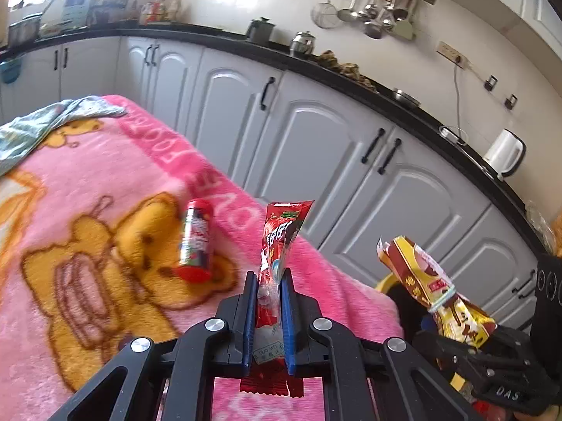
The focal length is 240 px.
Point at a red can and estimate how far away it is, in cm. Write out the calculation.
Location: (195, 244)
Opposite edges: (181, 238), (211, 243)
Span in pixels = √((211 - 181)² + (243 - 238)²) = 30 px
True span ≈ 2.9 cm
Distance = focal length · true span / span in pixels = 240 · 2.9 / 30 = 23.2 cm
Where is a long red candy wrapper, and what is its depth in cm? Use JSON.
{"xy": [279, 248], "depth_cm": 11.7}
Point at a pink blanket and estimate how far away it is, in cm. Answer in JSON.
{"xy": [71, 194], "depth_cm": 22.7}
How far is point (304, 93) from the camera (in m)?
0.68
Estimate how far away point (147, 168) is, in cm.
30.6
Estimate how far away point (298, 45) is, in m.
0.85
